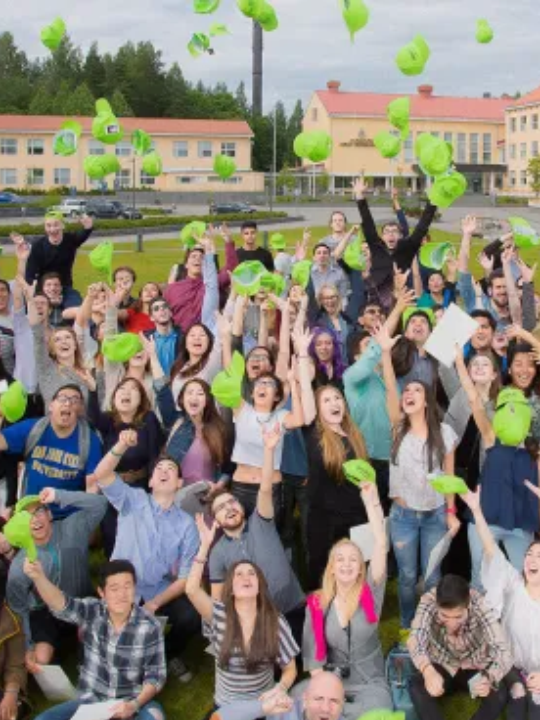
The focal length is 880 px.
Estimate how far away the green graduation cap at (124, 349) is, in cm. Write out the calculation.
Opposite edges: (101, 347), (143, 347)
True size: about 32.7 cm
Size in the image = 143 - 101 = 42 px
Distance from the camera = focal length * true size / size in the image = 880 * 32.7 / 42 = 685.1 cm
